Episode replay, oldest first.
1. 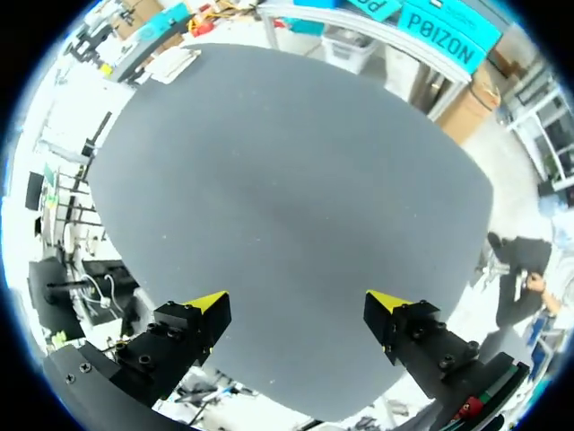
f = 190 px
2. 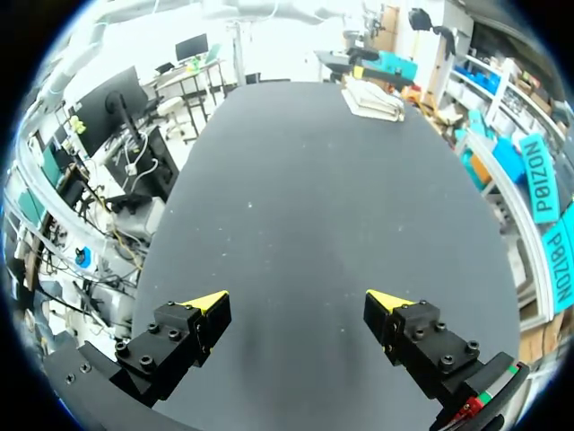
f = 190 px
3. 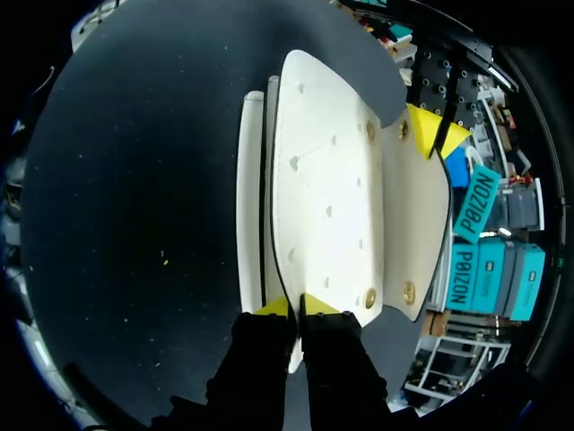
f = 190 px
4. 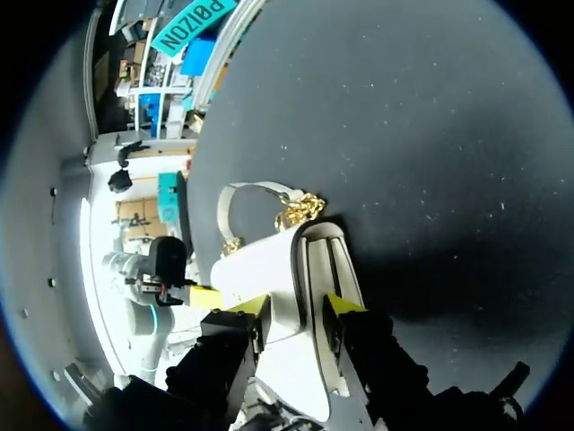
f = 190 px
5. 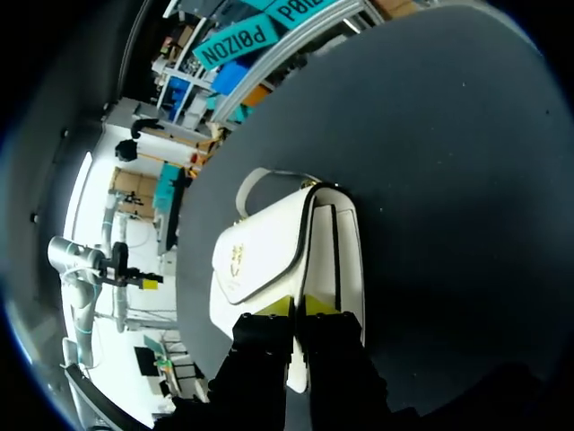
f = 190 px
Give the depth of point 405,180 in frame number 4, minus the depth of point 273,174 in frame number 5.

-188 mm

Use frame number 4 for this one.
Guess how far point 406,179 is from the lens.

85 mm

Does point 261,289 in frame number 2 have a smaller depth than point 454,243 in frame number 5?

no

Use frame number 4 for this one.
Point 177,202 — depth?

1227 mm

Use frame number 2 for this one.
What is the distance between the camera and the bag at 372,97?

413 mm

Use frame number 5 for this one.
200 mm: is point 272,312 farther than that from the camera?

no

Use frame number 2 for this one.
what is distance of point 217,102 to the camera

2132 mm

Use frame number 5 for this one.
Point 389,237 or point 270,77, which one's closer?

point 389,237

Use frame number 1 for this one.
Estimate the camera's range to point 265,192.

311 mm

